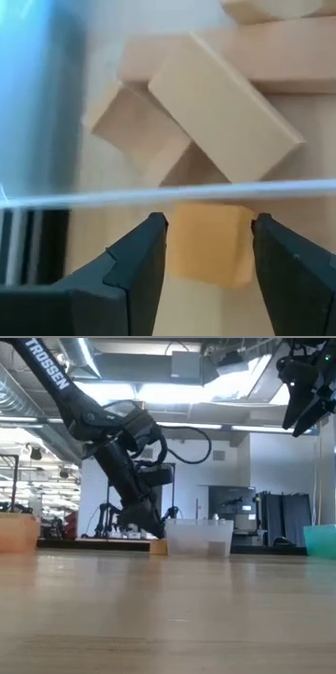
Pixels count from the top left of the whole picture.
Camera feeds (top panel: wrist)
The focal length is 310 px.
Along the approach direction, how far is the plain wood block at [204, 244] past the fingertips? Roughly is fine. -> 0.01 metres.
